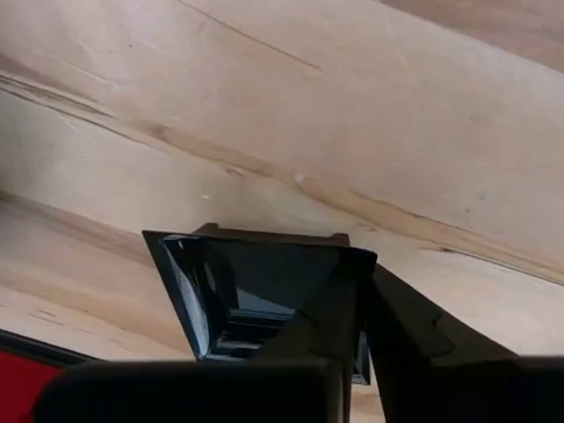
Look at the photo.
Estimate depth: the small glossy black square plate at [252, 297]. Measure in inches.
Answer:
I'd estimate 4.9 in.
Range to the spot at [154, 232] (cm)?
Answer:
Depth: 12.8 cm.
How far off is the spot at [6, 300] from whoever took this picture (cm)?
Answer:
18.0 cm from the camera.
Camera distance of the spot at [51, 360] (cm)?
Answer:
About 20.1 cm.
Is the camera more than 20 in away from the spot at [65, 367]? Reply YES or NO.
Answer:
NO
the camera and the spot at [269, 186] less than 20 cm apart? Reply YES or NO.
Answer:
YES
